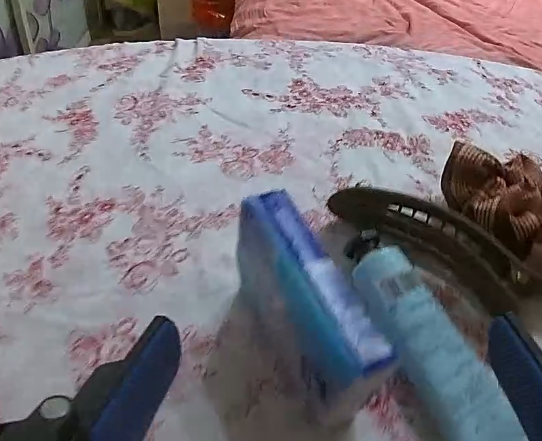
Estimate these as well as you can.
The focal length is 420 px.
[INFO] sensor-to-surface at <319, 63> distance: 30.5 centimeters
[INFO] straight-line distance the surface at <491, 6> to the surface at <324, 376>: 154.4 centimeters
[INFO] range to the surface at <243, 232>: 14.9 centimeters
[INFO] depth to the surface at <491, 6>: 119.0 centimeters
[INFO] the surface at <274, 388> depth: 14.9 centimeters
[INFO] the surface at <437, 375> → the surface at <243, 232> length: 8.8 centimeters
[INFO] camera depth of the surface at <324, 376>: 10.9 centimeters
